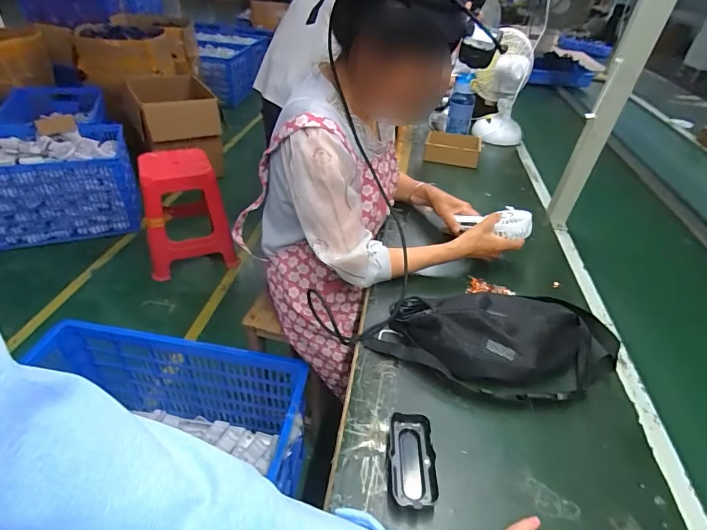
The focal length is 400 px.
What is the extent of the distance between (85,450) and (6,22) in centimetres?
273.3

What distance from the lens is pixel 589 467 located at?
49.1cm

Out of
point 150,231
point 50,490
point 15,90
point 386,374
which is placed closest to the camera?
point 50,490

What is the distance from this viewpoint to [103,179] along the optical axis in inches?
65.29

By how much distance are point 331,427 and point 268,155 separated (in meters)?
0.77

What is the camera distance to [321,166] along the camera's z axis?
626mm

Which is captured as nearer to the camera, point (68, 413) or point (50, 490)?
point (50, 490)

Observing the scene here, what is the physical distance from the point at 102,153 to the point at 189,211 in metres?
0.43

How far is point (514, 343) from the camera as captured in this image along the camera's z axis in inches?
22.61

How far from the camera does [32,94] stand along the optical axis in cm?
193.8

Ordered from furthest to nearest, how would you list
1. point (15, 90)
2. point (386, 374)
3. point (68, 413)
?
point (15, 90)
point (386, 374)
point (68, 413)

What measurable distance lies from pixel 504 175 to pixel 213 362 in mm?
984

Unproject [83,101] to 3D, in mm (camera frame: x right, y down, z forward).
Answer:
(-1365, -825, 2018)

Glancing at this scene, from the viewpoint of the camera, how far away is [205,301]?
1614 mm

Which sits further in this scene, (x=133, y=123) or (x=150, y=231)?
(x=133, y=123)

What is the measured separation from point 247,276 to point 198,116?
0.84 metres

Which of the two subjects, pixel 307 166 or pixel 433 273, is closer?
pixel 307 166

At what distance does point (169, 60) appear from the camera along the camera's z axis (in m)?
2.31

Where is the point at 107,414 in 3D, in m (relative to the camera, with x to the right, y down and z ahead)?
(-0.148, 0.090, 0.240)

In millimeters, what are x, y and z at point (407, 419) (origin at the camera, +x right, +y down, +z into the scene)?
(69, 199, 515)

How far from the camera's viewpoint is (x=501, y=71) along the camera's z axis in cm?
123.5

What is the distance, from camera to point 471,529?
43.6 centimetres

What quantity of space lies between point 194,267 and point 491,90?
1.37 m
